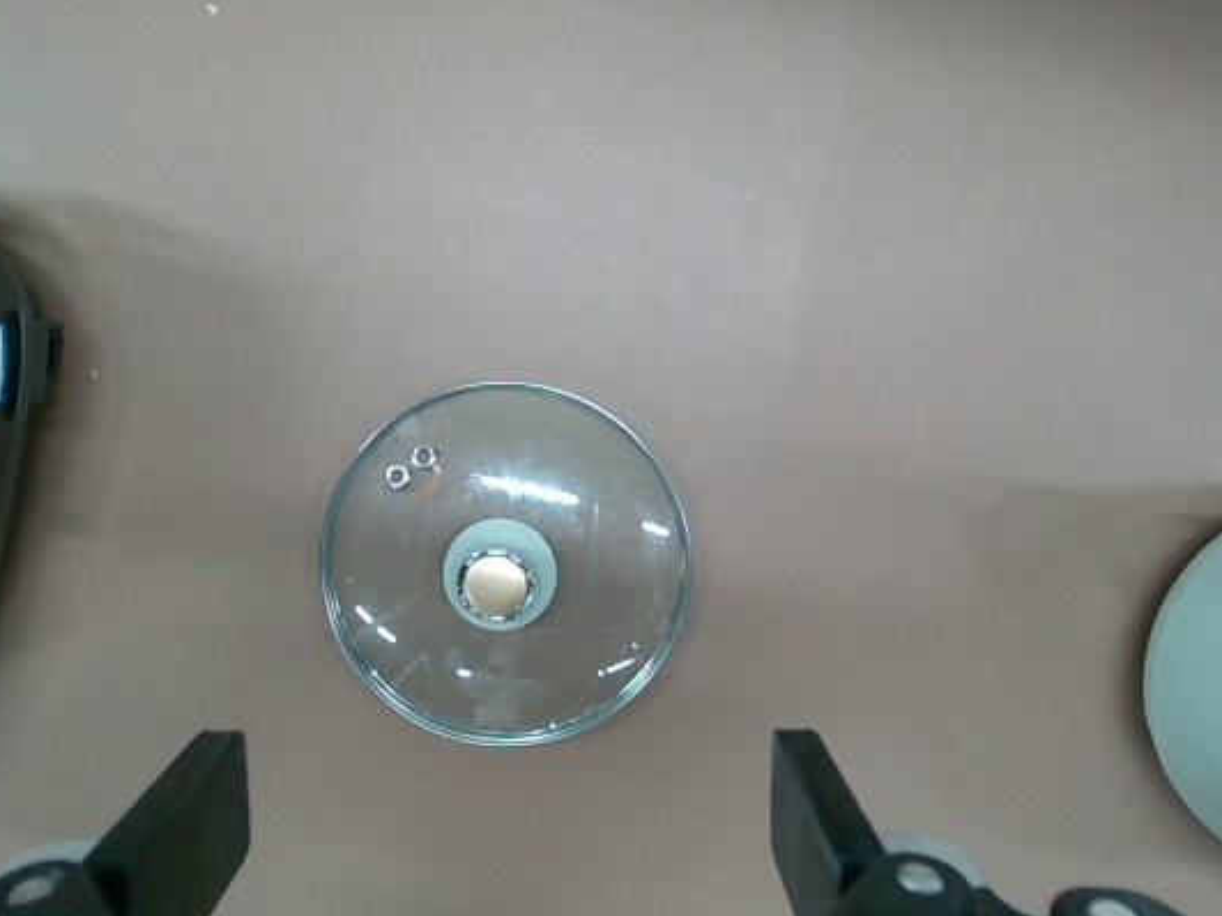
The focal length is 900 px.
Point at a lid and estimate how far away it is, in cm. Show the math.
Pixel: (507, 539)
Edges: (323, 563), (689, 563)
Size in pixels = 689 − 323 = 366 px
Physical size ≈ 24.0 cm
Distance from the camera = focal length × physical size ÷ size in pixels = 900 × 24.0 ÷ 366 = 59.0 cm
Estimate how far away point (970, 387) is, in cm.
58.0
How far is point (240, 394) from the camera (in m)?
0.58
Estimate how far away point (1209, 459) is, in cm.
58.1
